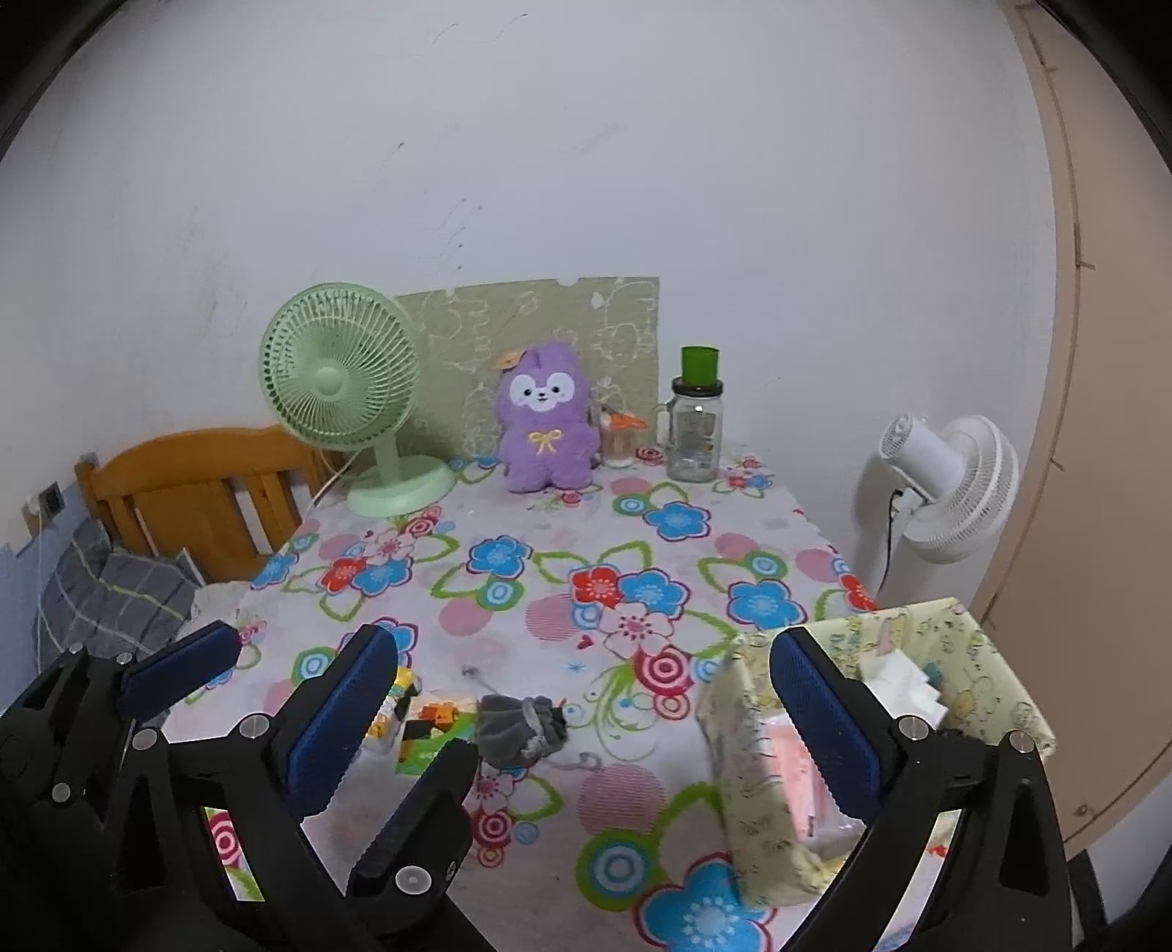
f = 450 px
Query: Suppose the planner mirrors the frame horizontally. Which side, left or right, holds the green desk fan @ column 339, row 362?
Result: right
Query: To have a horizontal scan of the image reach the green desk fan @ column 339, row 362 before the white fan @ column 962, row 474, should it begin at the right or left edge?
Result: left
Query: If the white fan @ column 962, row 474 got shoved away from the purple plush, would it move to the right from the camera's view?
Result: yes
